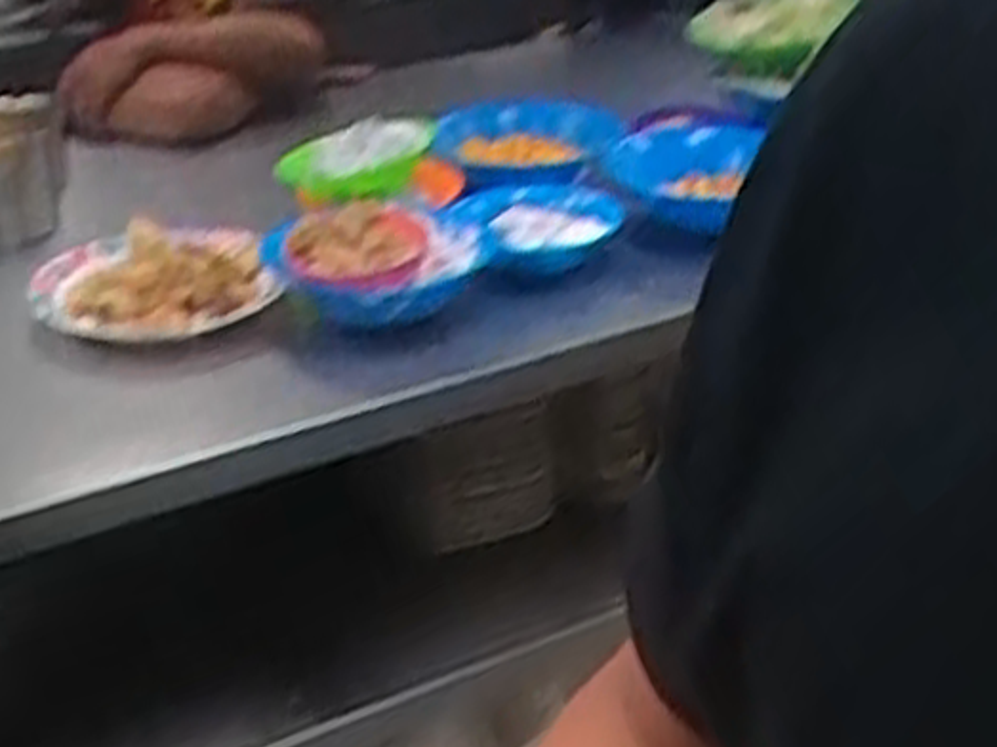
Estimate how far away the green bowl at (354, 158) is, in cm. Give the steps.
Endpoints: (273, 169), (430, 147)
Physical size ~ 16.8 cm
Size in the image = sqrt((430 - 273)**2 + (169 - 147)**2) = 159 px
Focal length ~ 1420 px
Distance from the camera = focal length * physical size / size in the image = 1420 * 16.8 / 159 = 150.0 cm
